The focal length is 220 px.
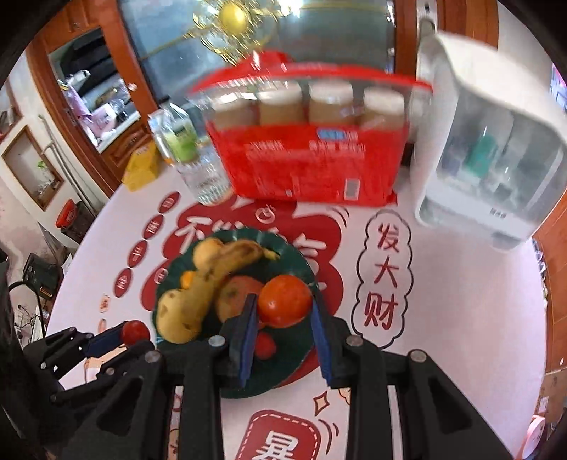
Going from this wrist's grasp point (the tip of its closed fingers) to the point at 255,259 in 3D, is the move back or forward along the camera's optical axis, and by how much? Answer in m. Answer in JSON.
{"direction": "forward", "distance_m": 0.149}

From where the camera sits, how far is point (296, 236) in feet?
1.090

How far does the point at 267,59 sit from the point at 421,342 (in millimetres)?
418

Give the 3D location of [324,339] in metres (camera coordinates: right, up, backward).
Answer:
(0.017, -0.040, -0.082)

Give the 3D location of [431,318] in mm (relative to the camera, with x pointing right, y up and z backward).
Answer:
(200, -102, -231)

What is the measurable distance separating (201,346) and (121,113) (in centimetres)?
161.7

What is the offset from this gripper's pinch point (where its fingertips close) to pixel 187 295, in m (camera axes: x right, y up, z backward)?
(-0.108, -0.021, -0.089)

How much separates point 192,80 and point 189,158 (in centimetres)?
20.6

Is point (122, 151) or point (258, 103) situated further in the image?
point (122, 151)

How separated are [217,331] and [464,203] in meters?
0.372

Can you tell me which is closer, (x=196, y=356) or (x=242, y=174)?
(x=196, y=356)

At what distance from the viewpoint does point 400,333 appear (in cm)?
23.2

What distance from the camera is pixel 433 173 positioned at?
0.215 m

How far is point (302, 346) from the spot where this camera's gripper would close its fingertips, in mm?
126

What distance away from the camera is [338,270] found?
0.293m

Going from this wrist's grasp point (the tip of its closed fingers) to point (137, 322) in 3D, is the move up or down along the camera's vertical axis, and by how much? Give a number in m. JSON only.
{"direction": "down", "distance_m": 0.031}

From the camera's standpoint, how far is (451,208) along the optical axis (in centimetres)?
23.1

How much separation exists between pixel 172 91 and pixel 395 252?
62.9 centimetres

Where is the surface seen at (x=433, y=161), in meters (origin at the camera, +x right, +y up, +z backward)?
(0.184, 0.101, -0.206)

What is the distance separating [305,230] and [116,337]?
290 mm

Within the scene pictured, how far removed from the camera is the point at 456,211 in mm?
227

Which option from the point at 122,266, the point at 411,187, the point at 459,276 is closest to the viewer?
the point at 459,276

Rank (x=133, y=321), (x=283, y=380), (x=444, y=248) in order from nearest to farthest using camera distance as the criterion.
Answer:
(x=133, y=321)
(x=283, y=380)
(x=444, y=248)

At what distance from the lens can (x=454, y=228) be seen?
286 mm

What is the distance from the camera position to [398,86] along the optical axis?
18.3 cm

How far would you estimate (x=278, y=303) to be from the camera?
10.9 centimetres

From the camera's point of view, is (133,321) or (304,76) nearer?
(133,321)
